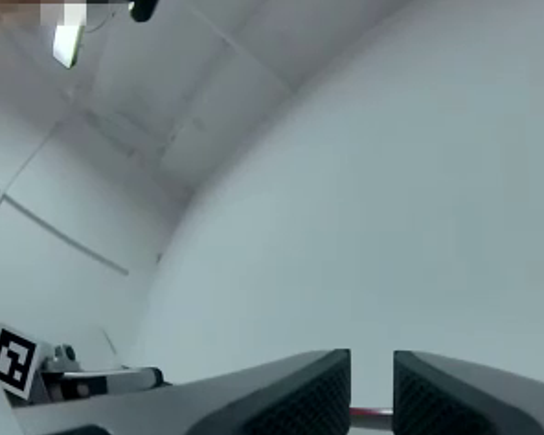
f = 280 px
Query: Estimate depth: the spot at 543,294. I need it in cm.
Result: 18.4
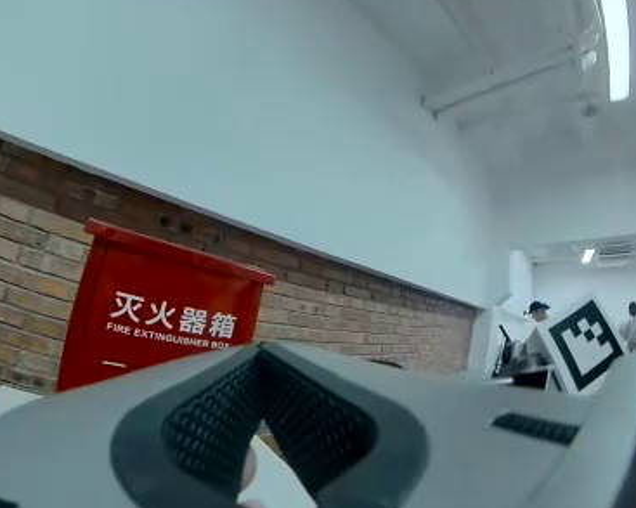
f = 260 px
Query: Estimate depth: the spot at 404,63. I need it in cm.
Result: 170.6
